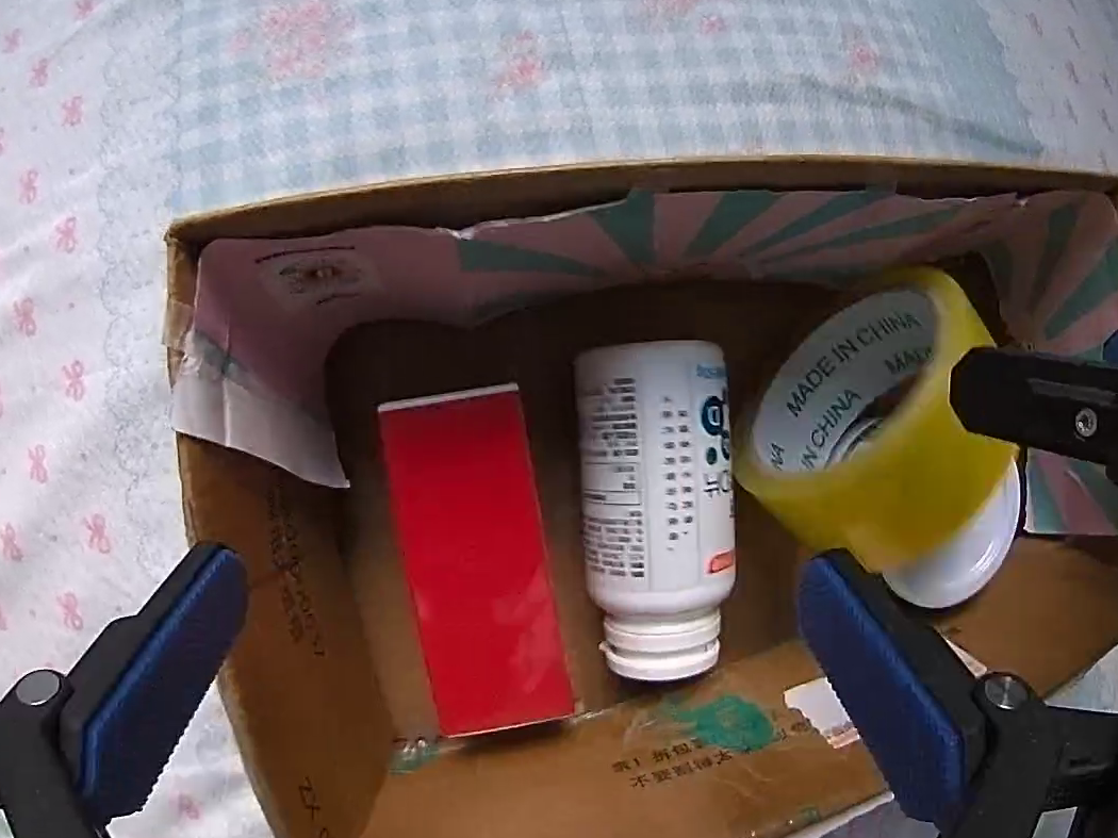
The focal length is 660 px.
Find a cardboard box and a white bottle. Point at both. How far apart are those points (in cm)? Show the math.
Cardboard box: at (652, 786), depth ≈ 15.7 cm
White bottle: at (652, 401), depth ≈ 18.9 cm
Gap across the image ≈ 10.8 cm
Depth gap = 18.9 - 15.7 = 3.2 cm
Straight-line distance = √(gap across the image² + depth gap²) = √(10.8² + 3.2²) = 11.3 cm
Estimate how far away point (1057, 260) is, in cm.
20.4
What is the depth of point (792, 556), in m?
0.23
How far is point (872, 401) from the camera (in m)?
0.21
